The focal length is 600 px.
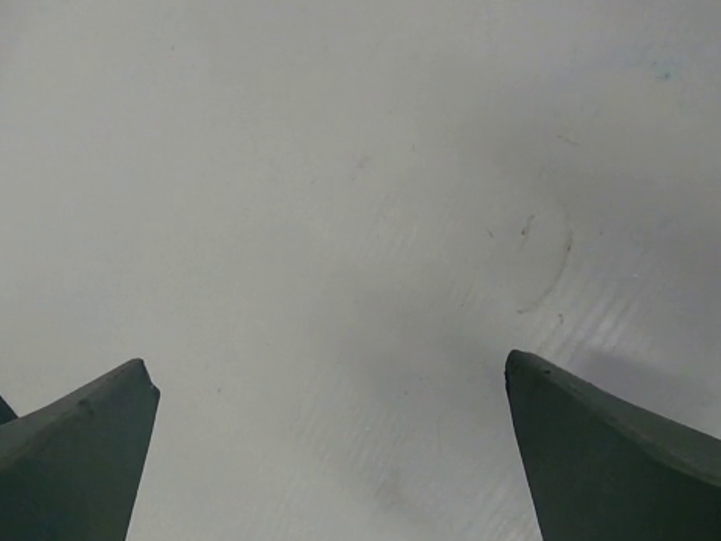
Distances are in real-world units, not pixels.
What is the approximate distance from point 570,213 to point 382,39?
11.4 centimetres

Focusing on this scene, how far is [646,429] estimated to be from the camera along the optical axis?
96mm

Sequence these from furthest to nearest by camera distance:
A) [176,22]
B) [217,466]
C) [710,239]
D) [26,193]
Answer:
[26,193] → [176,22] → [217,466] → [710,239]

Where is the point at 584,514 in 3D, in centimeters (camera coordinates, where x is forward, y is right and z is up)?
(10.7, 4.0, -4.3)

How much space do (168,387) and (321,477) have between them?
9.7 centimetres

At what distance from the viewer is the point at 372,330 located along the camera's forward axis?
25.4 cm

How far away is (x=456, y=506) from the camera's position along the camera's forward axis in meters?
0.229

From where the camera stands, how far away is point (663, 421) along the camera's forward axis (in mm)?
100

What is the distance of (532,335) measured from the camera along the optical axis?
0.739 feet

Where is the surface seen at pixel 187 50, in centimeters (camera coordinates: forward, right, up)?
(32.2, -9.4, 11.8)

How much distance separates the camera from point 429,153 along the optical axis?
253mm

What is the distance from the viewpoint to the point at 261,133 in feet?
0.961

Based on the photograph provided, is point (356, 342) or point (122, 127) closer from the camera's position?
point (356, 342)

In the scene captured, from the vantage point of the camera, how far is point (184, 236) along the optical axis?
308 millimetres

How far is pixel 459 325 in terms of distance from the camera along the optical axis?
0.779 ft

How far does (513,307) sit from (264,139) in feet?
0.473

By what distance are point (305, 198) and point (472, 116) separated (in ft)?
0.268

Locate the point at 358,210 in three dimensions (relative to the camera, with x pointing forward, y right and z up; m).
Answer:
(0.264, -0.002, 0.026)

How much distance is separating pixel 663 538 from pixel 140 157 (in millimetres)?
312

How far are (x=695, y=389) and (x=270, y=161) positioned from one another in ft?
0.654

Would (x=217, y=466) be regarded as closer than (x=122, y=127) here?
Yes

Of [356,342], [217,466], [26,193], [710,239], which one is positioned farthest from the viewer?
[26,193]

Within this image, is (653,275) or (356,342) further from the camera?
(356,342)
